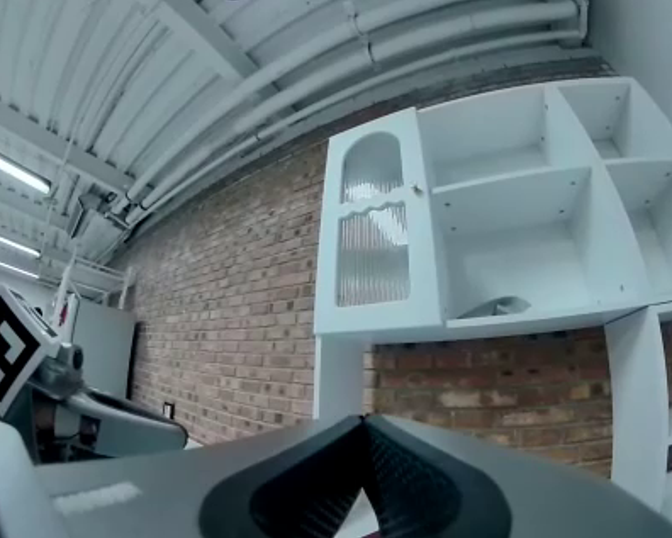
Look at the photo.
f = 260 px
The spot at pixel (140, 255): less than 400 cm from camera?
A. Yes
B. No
A

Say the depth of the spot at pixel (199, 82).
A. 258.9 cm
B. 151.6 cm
B

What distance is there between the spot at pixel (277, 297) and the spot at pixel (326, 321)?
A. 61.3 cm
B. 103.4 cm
A

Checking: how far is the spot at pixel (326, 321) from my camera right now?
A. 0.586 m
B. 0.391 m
A

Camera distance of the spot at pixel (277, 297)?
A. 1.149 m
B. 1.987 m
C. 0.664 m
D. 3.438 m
A

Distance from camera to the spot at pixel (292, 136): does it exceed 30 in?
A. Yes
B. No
A

